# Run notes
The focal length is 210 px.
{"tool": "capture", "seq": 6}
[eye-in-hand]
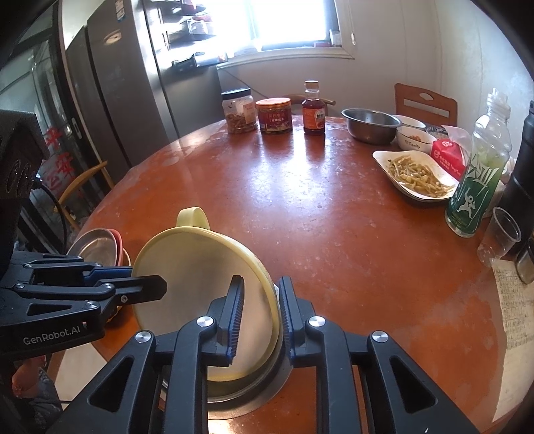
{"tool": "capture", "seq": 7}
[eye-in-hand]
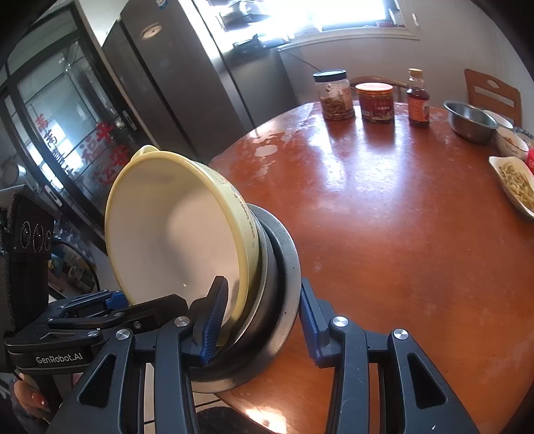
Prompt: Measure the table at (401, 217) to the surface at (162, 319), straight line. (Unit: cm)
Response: 29.6

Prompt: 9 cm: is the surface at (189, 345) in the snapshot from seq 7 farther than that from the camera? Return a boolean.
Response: False

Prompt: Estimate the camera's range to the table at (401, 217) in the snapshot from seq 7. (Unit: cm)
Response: 24.1

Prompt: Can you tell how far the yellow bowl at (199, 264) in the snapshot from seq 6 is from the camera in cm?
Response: 14.2

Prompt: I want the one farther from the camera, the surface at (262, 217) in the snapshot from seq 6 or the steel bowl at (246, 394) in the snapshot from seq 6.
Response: surface at (262, 217) in the snapshot from seq 6

